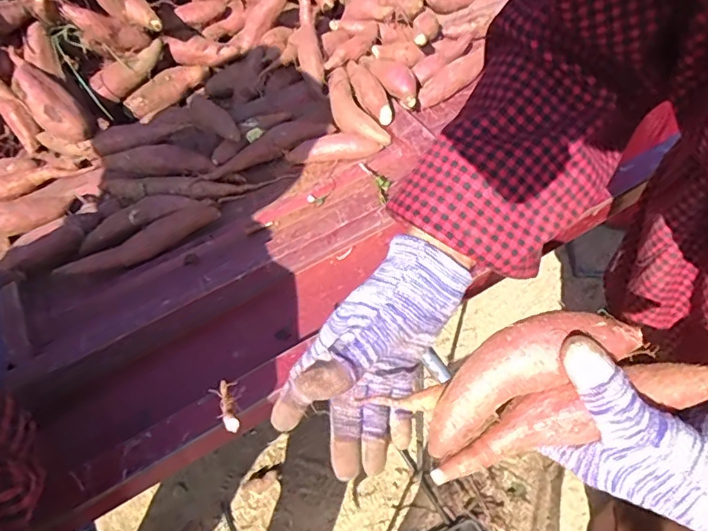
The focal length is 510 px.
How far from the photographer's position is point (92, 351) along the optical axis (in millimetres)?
598

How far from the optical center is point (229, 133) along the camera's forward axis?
0.755 m

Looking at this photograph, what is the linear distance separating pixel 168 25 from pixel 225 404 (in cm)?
76.3

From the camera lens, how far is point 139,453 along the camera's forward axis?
51.0cm

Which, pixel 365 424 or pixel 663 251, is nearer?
pixel 365 424

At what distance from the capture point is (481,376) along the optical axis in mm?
279

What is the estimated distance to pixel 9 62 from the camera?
2.588 feet

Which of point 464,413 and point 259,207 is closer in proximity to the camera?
point 464,413

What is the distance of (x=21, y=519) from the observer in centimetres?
35.7

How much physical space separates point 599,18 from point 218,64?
0.785m

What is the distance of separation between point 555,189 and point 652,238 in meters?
0.155

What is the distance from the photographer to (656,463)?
0.817ft

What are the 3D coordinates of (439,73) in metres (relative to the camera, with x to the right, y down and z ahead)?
(0.142, -0.316, 0.835)

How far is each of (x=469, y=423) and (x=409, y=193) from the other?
15.0 cm

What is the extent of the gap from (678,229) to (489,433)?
0.799 feet

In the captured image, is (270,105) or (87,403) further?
(270,105)

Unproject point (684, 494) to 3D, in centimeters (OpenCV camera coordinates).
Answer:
(16.6, 11.4, 24.6)

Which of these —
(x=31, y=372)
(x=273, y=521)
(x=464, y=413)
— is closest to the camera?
(x=464, y=413)

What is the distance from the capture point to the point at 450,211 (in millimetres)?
316

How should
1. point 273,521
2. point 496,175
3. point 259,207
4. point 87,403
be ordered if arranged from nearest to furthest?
point 496,175, point 87,403, point 259,207, point 273,521

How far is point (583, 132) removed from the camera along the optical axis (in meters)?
0.309

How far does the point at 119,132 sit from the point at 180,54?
23.9cm

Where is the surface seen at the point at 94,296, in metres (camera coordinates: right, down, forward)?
(-0.332, 0.040, 0.681)
